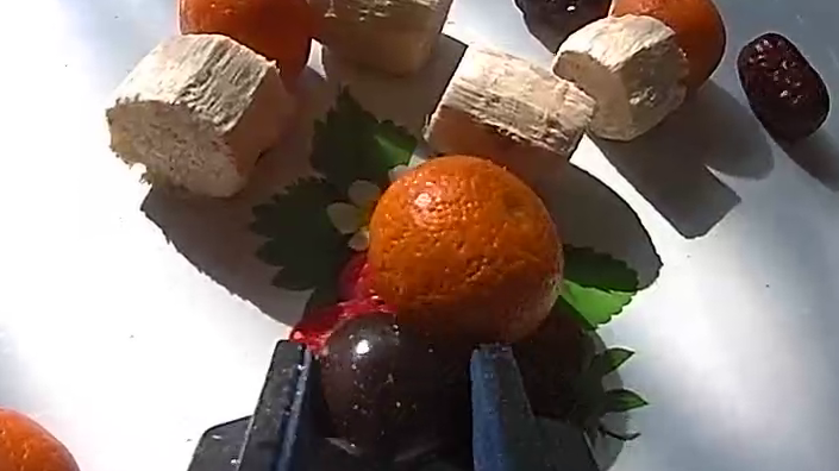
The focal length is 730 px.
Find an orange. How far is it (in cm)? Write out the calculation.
Position in the image: (467, 250)
Edges: (367, 249), (561, 249)
Size in the image = 561 − 367 = 194 px
Actual size ≈ 3.4 cm
Distance from the camera = focal length × actual size / size in the image = 730 × 3.4 / 194 = 12.8 cm
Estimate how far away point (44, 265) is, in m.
0.134
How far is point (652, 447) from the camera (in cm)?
12.9
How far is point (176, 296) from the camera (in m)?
0.135
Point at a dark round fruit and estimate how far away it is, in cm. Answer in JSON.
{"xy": [784, 88], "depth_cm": 17.9}
